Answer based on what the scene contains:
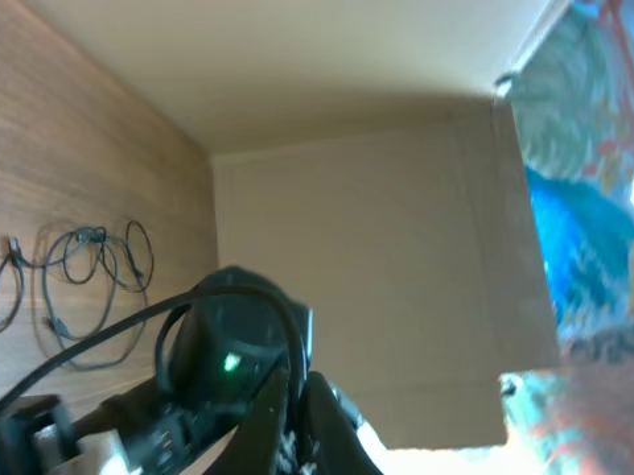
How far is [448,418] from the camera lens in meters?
0.98

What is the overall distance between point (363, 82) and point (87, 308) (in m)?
0.64

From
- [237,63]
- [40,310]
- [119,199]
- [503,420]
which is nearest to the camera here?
[40,310]

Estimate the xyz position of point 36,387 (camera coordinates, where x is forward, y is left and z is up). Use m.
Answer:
(0.470, 0.319, -0.171)

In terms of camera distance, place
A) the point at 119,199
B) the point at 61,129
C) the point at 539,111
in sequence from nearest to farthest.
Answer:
the point at 61,129 → the point at 119,199 → the point at 539,111

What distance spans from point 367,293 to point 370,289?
0.01 m

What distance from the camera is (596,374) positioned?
2326 millimetres

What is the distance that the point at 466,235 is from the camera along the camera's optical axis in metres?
1.02

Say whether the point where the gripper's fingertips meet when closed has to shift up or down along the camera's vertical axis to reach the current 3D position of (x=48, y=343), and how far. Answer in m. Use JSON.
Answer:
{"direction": "down", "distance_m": 0.093}

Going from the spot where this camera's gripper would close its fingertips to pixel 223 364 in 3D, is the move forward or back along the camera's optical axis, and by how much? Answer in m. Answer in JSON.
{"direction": "forward", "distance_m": 0.116}

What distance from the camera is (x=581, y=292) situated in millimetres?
2419

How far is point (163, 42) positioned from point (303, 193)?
1.716ft

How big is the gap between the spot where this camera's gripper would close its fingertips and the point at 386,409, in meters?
0.99

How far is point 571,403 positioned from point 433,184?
1.94m

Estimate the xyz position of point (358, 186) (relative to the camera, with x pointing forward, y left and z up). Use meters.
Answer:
(1.074, -0.102, 0.127)

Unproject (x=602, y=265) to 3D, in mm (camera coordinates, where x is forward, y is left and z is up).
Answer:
(2436, -1597, -159)

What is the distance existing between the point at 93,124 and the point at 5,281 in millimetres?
290

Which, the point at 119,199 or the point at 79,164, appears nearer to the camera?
the point at 79,164

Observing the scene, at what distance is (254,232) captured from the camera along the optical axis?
109.9cm

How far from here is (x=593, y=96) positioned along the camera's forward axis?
262.4 cm

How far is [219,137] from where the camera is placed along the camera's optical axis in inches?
40.21

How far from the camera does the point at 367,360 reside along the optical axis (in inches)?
40.19

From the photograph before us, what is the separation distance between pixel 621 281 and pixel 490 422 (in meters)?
1.93

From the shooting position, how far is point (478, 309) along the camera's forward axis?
1.00m

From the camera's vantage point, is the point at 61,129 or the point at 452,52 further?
the point at 452,52

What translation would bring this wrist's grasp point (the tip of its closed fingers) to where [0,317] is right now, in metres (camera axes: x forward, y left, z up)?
(0.340, 0.329, -0.050)
